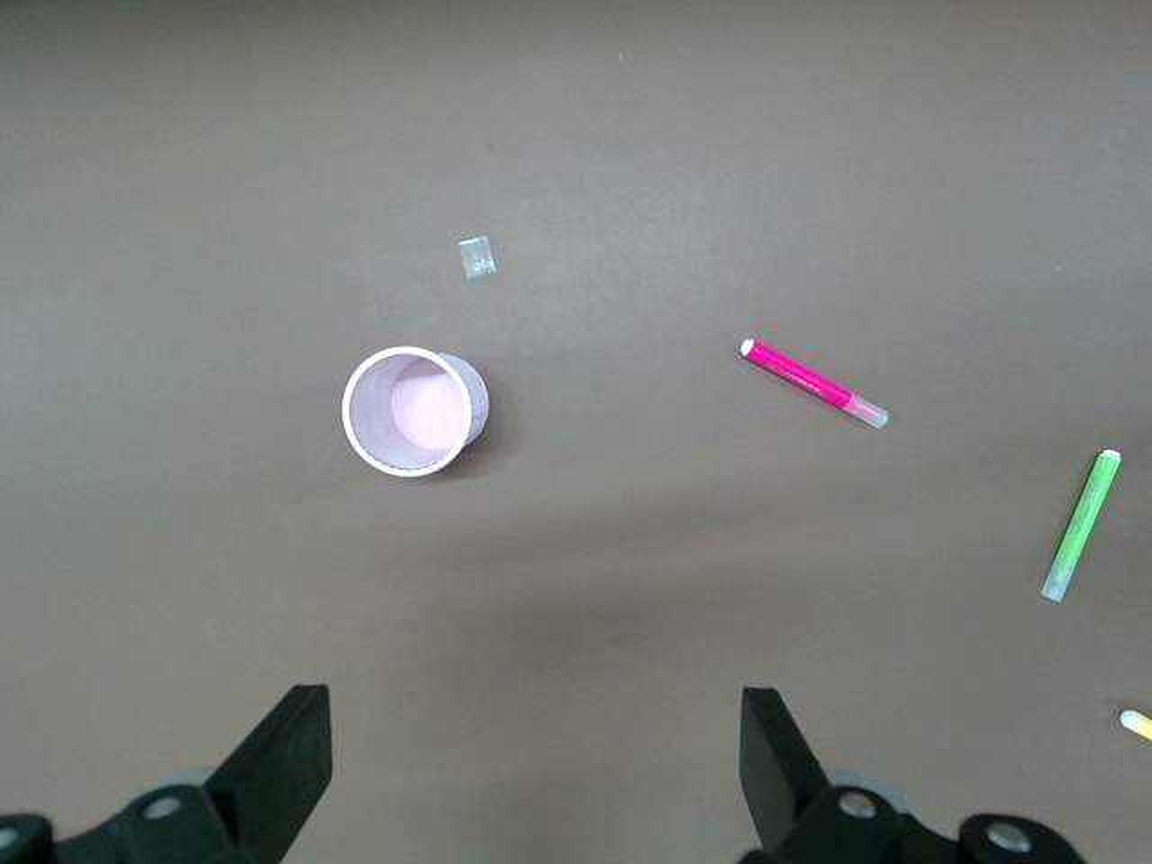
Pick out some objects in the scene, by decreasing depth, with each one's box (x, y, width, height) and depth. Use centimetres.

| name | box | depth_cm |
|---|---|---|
| white cup | [342, 346, 148, 131] | 57.4 |
| clear tape piece | [459, 236, 38, 43] | 56.3 |
| green marker | [1040, 450, 81, 151] | 56.1 |
| pink marker | [740, 338, 149, 90] | 56.1 |

